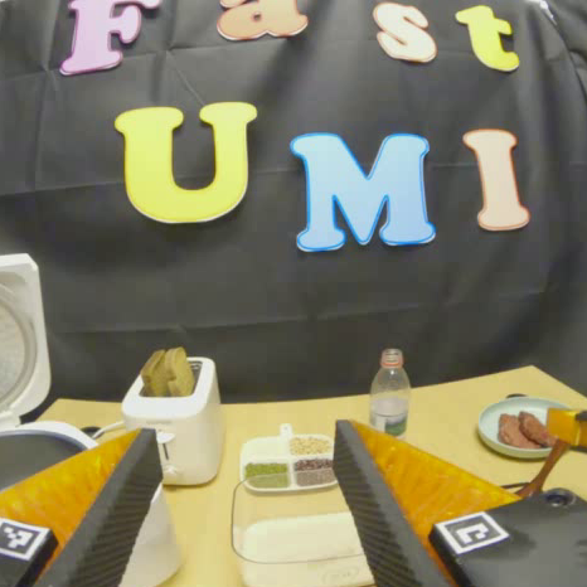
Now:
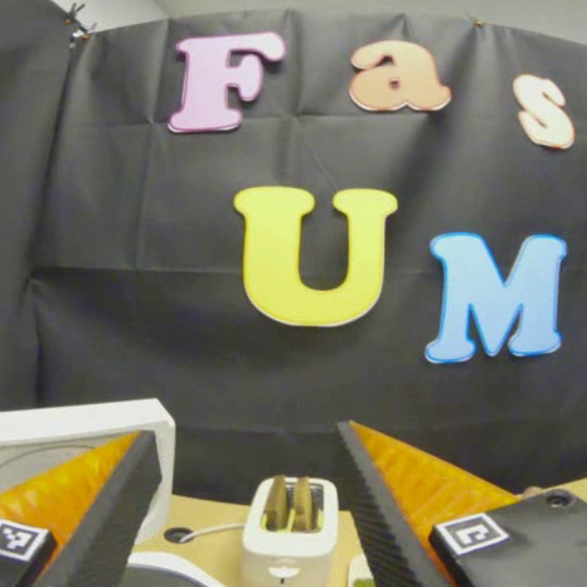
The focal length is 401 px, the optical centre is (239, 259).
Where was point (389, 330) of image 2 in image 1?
[260, 223]
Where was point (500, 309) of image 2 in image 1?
[365, 200]
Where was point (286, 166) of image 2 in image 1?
[160, 91]
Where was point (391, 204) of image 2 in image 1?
[251, 113]
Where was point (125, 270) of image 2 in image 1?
[28, 195]
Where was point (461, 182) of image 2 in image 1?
[320, 92]
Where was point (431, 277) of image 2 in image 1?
[295, 174]
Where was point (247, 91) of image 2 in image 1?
[127, 35]
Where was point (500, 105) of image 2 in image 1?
[360, 28]
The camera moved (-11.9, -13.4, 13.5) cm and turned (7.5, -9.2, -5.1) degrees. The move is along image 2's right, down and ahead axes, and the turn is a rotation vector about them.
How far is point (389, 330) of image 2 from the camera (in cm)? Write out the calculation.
Same point in image 1: (260, 223)
Lens distortion: too large to triangulate
Estimated depth ≈ 81.7 cm
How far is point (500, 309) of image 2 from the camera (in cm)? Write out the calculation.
Same point in image 1: (365, 200)
Lens distortion: too large to triangulate
Estimated depth ≈ 77.6 cm
